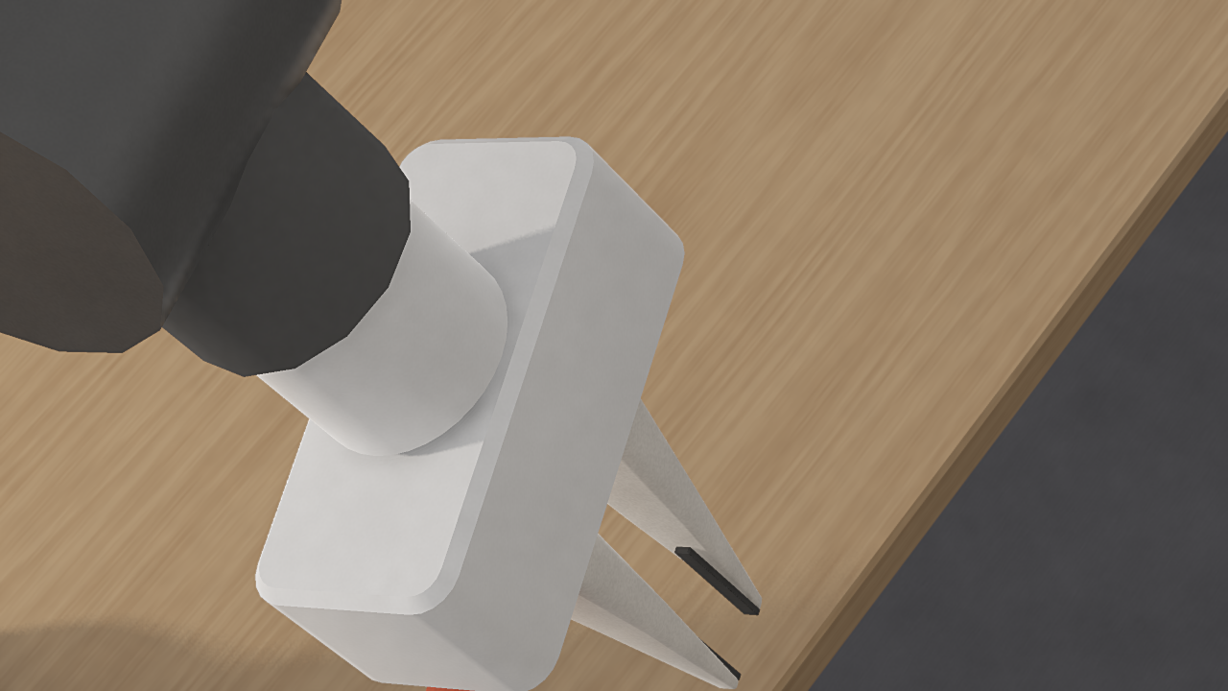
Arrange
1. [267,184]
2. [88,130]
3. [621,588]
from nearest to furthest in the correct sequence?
[88,130], [267,184], [621,588]

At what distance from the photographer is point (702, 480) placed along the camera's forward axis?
4.072 ft

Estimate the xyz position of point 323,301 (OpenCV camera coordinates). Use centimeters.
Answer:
(-5.6, -0.8, 69.9)

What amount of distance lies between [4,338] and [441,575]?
0.591 m

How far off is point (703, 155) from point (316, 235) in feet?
2.083

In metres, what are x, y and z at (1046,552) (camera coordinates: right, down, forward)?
(0.254, 0.122, 2.138)

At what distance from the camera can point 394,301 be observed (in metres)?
0.716

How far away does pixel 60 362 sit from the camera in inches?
50.43

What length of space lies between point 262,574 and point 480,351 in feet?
0.218

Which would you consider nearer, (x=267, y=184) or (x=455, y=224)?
(x=267, y=184)

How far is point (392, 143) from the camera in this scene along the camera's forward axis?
1.327m

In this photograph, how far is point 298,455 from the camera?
76.3cm

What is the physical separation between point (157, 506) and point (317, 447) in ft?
1.622

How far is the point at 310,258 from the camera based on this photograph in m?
0.692

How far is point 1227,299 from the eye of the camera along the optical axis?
2230mm

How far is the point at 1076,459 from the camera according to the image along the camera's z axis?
2172mm

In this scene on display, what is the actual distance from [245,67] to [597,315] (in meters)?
0.132

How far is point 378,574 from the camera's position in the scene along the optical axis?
0.735 meters

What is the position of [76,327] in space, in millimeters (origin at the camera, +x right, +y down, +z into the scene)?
(-99, -3, 672)

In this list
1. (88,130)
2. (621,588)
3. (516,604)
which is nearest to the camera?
(88,130)

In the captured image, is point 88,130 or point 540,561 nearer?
point 88,130

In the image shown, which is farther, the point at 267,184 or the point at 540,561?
the point at 540,561

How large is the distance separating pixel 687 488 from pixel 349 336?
0.442 ft
